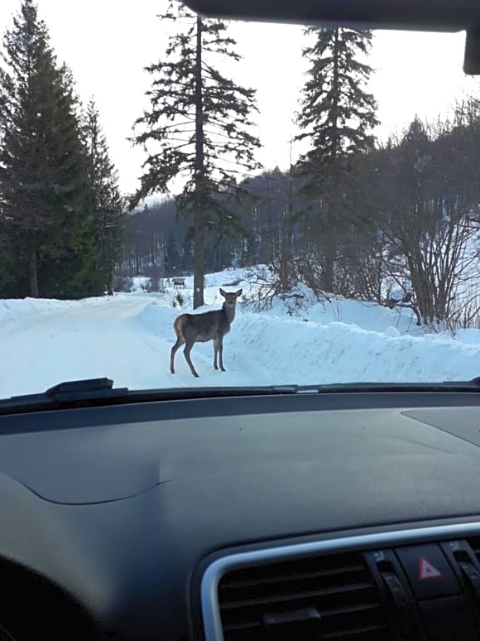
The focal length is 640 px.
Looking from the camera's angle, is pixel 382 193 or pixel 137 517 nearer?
pixel 137 517

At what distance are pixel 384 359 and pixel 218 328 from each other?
3789 millimetres

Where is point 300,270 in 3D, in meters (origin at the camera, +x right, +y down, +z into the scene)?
(1.97, -1.64, 20.86)

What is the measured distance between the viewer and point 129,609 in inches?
63.1

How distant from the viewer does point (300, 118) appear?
2762cm

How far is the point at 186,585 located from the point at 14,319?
2525cm

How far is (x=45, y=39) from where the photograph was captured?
33557 millimetres

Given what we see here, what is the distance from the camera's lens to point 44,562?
1660 mm

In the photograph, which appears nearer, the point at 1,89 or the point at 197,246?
the point at 197,246

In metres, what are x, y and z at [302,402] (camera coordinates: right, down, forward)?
(0.37, 0.48, 3.72)

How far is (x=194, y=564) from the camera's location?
5.62 ft

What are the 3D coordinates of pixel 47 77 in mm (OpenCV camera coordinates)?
(-10197, -12874, 34660)

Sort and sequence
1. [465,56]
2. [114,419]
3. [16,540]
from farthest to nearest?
[114,419] > [465,56] > [16,540]

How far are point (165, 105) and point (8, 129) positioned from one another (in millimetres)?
9982

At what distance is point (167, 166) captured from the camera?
27600 millimetres

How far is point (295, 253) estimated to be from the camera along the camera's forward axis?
841 inches

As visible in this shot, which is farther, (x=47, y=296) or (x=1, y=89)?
(x=47, y=296)

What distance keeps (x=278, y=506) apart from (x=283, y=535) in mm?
192

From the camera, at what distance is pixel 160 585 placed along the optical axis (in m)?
1.67

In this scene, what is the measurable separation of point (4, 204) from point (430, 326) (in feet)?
77.6

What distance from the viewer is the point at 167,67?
2646 centimetres

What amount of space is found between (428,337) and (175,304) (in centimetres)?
2138

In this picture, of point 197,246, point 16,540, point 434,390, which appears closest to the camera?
point 16,540
